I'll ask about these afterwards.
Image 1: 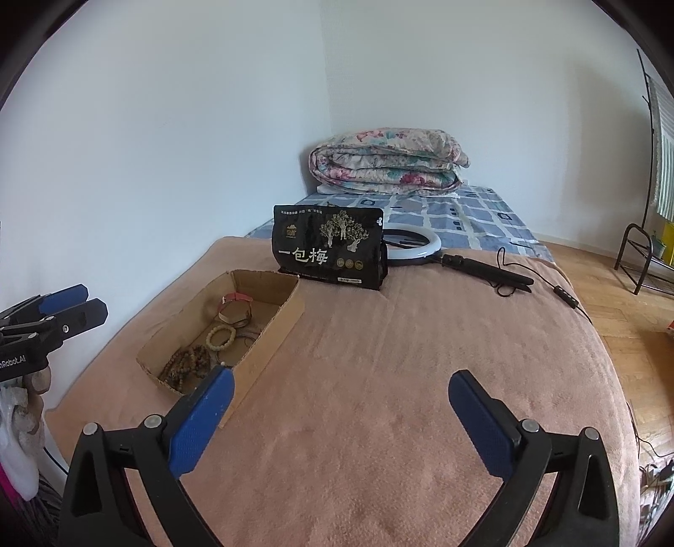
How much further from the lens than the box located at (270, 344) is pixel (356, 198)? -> 766 mm
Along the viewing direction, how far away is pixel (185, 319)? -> 382 mm
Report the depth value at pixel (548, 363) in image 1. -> 285 mm
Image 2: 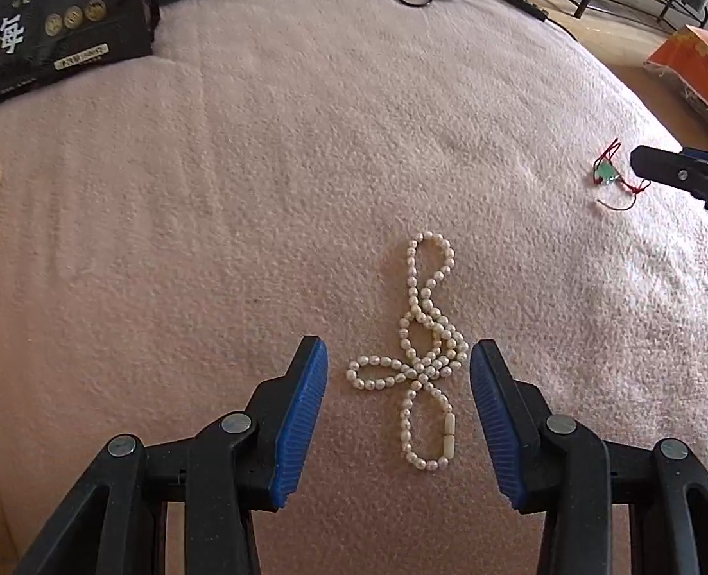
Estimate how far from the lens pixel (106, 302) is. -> 151 mm
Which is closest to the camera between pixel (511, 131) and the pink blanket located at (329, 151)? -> The pink blanket located at (329, 151)
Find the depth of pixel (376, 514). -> 131 mm
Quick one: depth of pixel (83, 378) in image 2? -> 135 mm
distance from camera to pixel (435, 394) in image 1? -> 288 mm
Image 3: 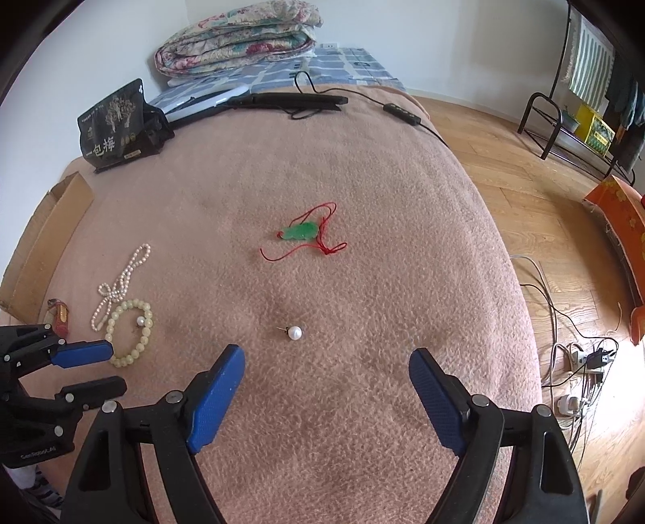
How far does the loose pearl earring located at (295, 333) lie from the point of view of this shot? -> 159 mm
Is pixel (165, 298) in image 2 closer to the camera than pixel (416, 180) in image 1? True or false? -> True
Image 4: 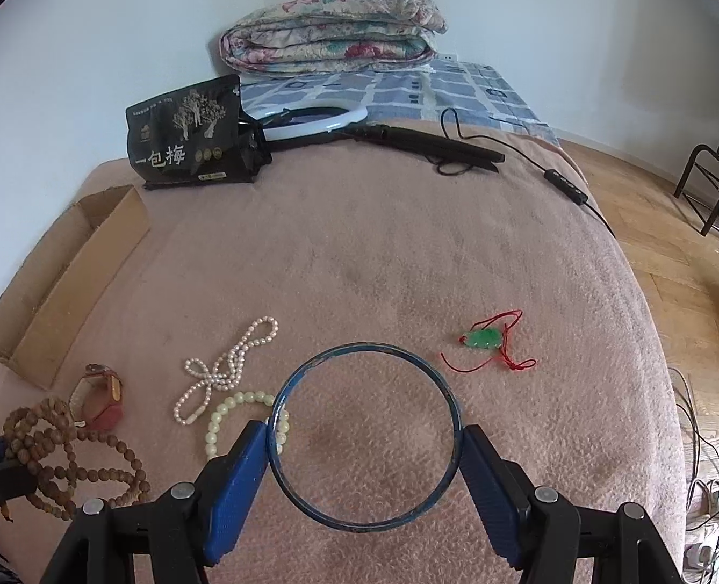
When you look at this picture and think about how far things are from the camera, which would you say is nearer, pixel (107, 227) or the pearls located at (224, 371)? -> The pearls located at (224, 371)
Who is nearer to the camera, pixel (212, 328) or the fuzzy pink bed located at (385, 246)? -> Pixel (212, 328)
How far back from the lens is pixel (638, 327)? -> 228 mm
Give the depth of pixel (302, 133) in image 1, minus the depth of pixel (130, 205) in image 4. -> 797 mm
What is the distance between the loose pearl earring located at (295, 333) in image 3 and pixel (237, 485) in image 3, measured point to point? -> 113 mm
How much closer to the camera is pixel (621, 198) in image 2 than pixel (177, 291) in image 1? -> 321 mm
